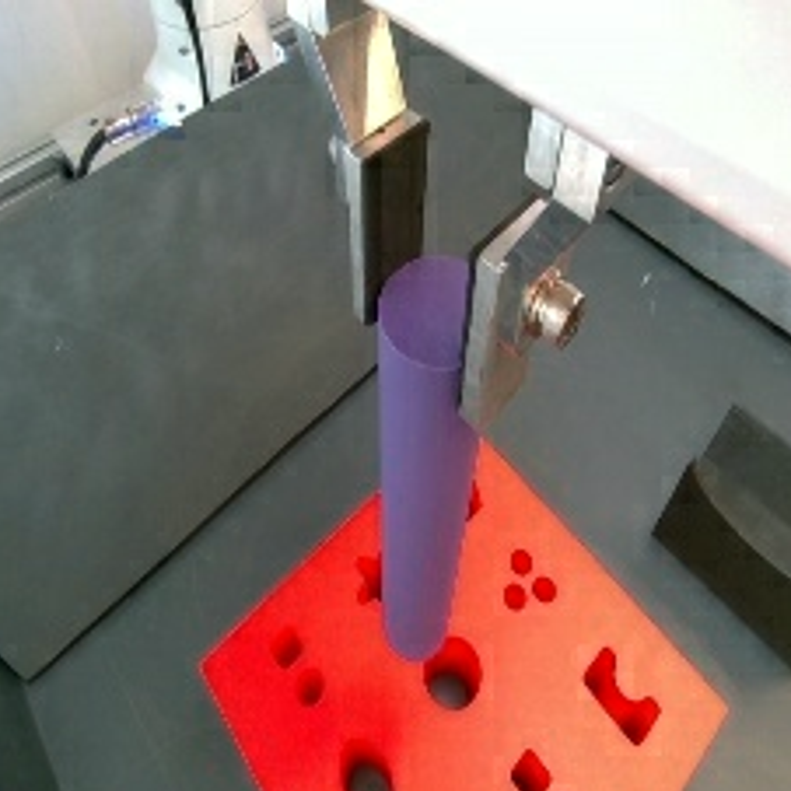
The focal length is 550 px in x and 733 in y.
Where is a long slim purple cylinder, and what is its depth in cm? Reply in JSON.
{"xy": [421, 474], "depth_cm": 17.1}
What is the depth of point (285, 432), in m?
0.468
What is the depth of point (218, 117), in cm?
41.8
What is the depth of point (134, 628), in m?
0.405
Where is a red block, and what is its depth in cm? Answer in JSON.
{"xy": [544, 719], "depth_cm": 32.3}
